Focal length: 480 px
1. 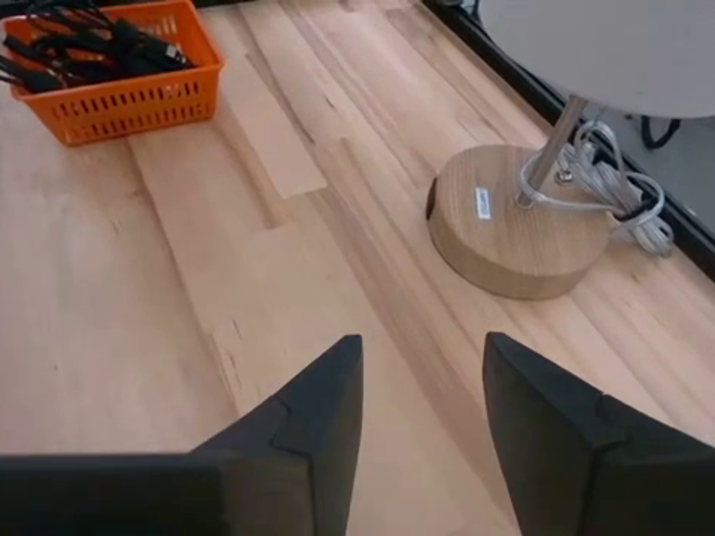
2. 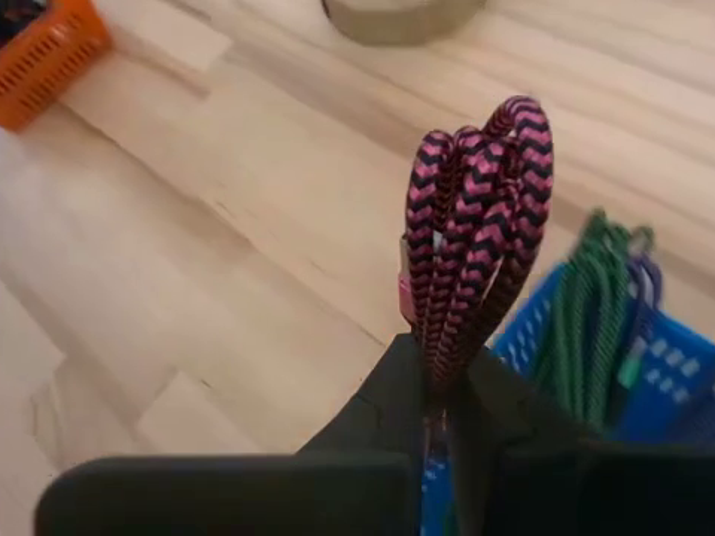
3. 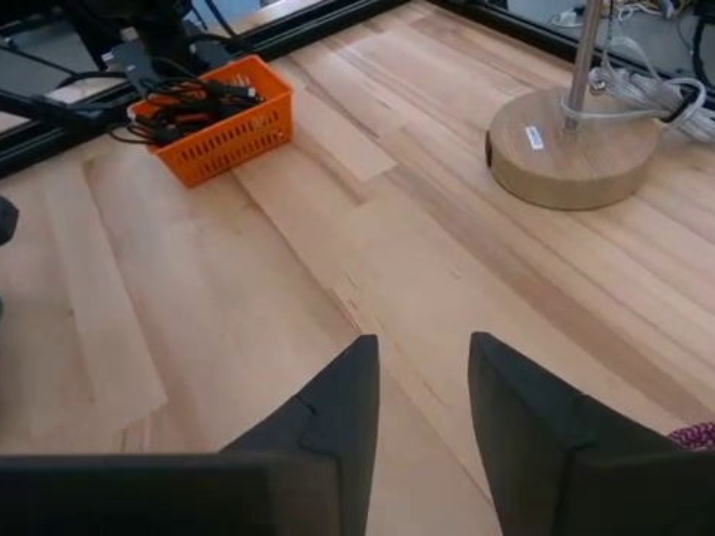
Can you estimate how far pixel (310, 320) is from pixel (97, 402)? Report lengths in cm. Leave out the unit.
16.3
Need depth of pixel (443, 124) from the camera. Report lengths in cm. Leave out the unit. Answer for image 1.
47.5
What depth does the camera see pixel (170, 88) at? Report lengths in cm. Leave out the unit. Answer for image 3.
52.1
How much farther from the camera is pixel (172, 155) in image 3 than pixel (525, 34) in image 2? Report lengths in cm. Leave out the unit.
11.1
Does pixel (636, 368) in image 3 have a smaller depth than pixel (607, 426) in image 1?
No.
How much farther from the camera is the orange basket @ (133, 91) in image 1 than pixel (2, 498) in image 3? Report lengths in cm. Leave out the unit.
34.9
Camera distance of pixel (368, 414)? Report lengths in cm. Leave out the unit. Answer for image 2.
6.7
